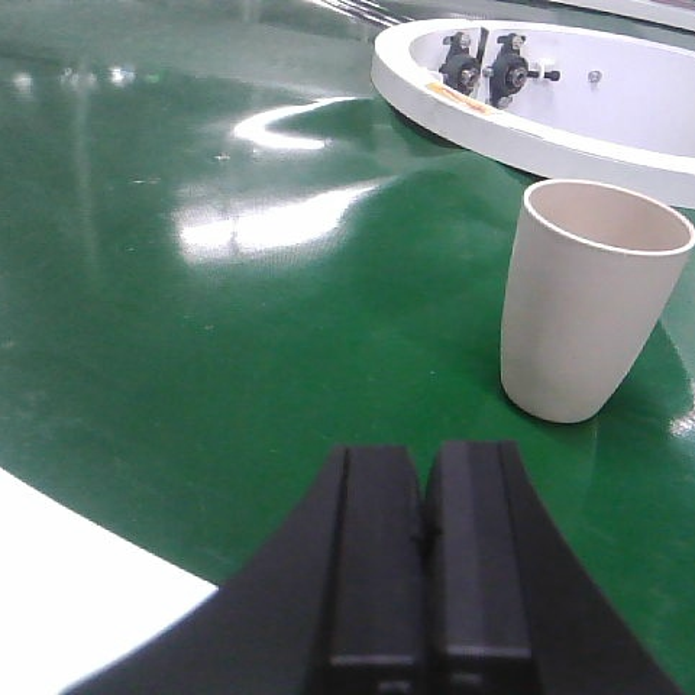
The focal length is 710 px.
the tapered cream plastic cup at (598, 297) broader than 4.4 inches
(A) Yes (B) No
B
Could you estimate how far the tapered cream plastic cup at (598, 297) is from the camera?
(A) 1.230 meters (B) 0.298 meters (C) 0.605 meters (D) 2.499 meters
B
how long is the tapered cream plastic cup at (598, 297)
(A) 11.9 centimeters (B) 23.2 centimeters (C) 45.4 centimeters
A
